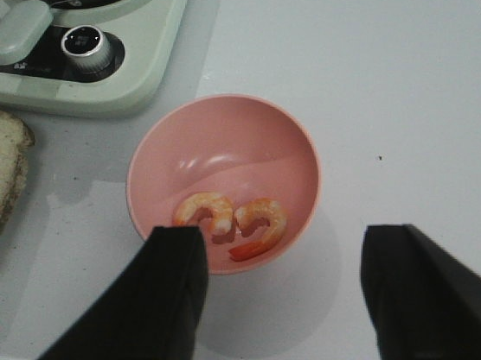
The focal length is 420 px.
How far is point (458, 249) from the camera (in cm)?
33.4
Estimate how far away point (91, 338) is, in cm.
7.4
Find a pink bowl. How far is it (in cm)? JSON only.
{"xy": [235, 146], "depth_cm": 35.3}
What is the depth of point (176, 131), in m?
0.327
